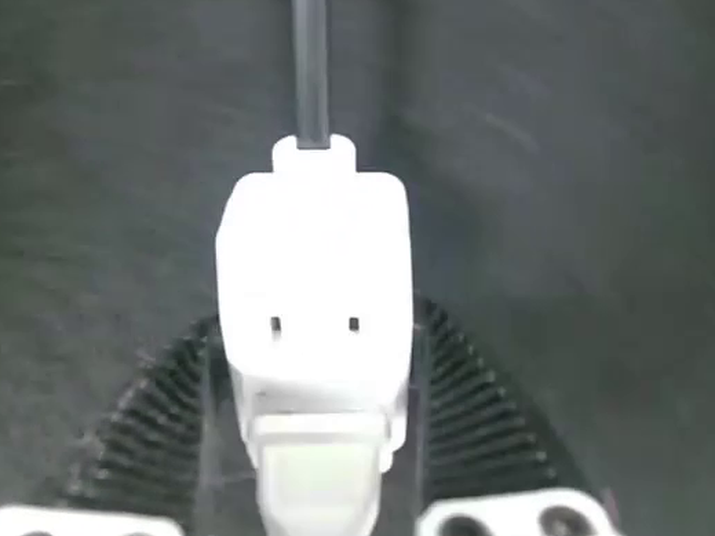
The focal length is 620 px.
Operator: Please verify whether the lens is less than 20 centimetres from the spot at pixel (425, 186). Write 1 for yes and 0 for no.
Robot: 1
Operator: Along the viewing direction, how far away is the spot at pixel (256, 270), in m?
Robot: Around 0.101 metres.
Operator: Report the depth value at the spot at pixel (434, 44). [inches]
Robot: 4.1 inches from the camera.
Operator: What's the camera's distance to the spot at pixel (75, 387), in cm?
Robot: Looks like 14.3 centimetres.
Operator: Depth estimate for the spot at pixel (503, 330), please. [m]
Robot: About 0.133 metres.
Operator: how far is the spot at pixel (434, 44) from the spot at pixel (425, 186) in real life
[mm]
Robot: Somewhere around 26 millimetres.
